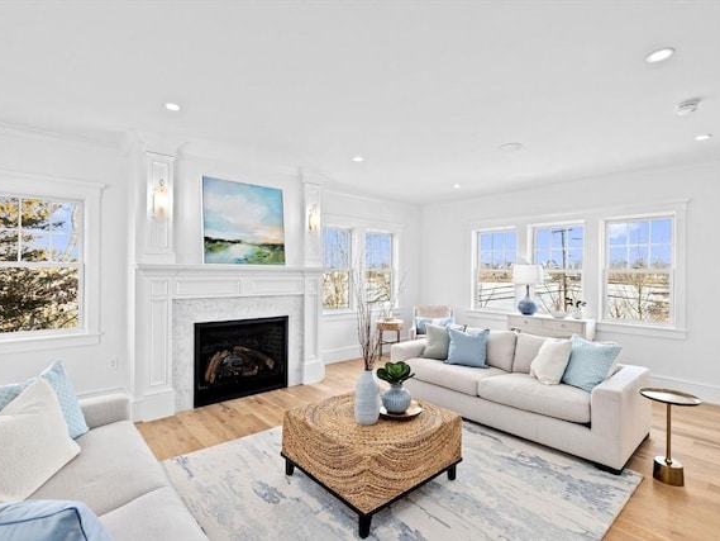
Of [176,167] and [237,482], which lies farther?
[176,167]

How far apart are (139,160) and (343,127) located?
1.96 metres

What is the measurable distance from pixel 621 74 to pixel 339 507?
3153 mm

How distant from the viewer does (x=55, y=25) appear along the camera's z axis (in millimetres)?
2032

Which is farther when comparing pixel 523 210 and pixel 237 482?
pixel 523 210

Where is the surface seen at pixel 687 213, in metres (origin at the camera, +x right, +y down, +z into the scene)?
(3.69, -0.64, 4.23)

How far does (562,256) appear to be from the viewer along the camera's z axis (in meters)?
5.36

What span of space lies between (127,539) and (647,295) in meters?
5.46

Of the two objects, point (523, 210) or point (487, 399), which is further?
point (523, 210)

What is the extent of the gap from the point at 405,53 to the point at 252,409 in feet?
11.3

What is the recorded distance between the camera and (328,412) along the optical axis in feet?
8.70

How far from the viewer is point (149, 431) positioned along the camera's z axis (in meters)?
3.42

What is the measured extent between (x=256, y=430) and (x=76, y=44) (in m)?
3.02

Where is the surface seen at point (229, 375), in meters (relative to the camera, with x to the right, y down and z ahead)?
(-1.43, 1.16, 4.29)

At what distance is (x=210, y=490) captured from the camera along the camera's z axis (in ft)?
8.18

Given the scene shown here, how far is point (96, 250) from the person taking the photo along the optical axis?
389 cm

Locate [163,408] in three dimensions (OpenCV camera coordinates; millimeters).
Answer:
(-1876, 1323, 3739)

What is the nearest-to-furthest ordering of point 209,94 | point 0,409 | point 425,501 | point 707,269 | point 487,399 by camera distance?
point 0,409 < point 425,501 < point 209,94 < point 487,399 < point 707,269

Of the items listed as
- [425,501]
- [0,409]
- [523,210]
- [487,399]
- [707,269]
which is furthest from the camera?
[523,210]

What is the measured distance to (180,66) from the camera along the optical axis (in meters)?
2.38

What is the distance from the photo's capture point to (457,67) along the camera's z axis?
7.65 feet

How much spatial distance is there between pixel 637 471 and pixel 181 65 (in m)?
4.06

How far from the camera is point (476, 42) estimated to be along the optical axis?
2.07 meters
